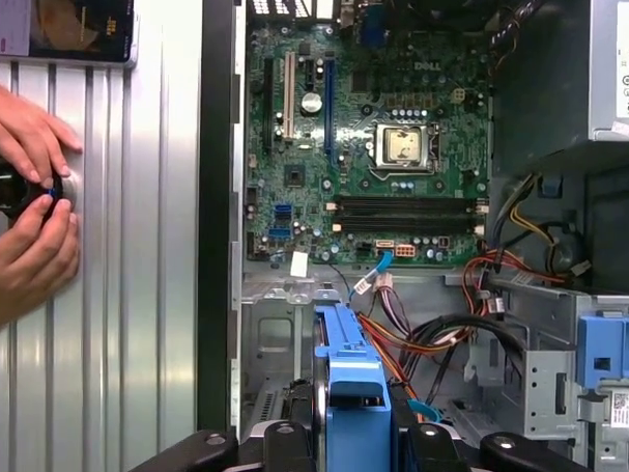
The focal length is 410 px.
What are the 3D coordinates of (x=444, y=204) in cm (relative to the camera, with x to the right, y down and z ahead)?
(13.2, -3.2, 41.8)

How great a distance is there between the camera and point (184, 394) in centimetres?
43.6

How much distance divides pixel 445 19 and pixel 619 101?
0.154m

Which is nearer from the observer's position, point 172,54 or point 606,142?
point 606,142

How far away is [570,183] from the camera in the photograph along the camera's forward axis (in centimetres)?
43.0

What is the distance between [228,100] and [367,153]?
0.634 ft

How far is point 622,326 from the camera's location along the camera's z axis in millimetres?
263

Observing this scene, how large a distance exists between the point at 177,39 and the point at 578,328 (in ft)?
1.493

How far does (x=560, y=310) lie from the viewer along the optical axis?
0.293 m

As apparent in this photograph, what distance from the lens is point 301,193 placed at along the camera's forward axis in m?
0.422

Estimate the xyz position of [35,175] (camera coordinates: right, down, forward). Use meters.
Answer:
(-0.268, -0.058, 0.393)

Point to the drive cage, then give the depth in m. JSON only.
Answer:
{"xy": [355, 412], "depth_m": 0.129}

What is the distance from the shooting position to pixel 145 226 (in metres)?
0.438

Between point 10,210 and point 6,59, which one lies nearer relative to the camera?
point 10,210

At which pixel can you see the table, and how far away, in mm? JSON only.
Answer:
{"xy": [141, 252], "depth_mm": 438}

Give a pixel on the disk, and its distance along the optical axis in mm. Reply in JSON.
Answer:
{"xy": [351, 391], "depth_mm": 131}

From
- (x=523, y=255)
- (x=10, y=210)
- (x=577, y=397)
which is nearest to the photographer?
(x=577, y=397)

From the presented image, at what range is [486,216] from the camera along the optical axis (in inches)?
16.77

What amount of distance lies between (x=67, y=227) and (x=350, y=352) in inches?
14.97

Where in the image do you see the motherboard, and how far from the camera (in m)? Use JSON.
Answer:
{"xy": [378, 146], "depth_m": 0.420}

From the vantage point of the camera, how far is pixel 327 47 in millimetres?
426
